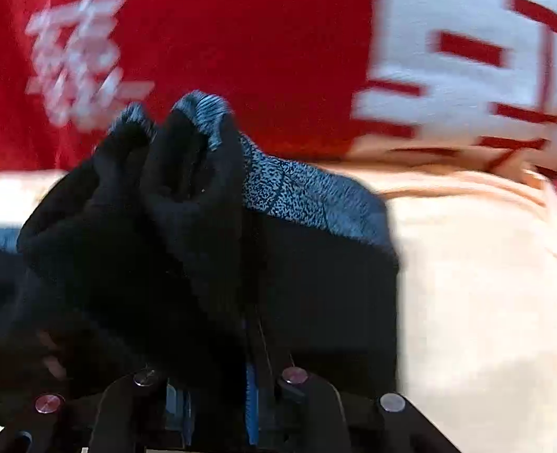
Input: Where along the depth axis is the point at [363, 163], counting from the camera?
Output: 0.301 metres
Input: Where in the image can you see the cream cloth?
Output: [488, 295]
Input: Depth reading at the point at [260, 84]?
Output: 0.236 metres
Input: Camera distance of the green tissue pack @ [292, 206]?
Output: This image doesn't seem to have a green tissue pack in it.
